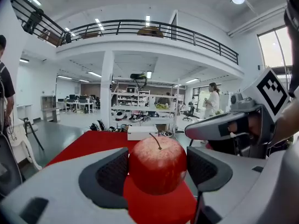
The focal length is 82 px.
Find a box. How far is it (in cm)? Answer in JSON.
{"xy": [143, 131], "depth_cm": 63.7}
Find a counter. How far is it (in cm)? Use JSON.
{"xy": [90, 140], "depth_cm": 50.3}
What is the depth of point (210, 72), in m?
3.69
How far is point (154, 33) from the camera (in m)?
2.12
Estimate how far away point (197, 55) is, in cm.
223.4
